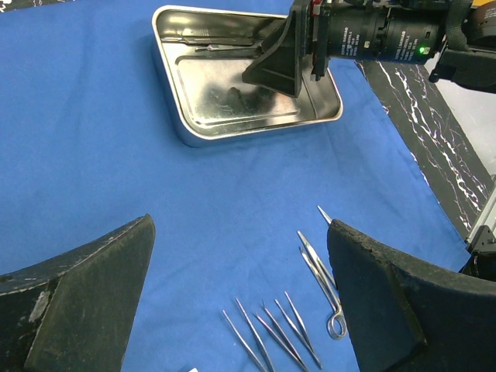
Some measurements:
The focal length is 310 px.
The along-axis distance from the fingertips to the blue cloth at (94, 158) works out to 131 millimetres.
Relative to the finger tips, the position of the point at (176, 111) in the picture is higher.
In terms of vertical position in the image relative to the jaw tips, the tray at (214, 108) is further up.
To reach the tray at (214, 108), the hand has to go left.
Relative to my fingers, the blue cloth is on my left.
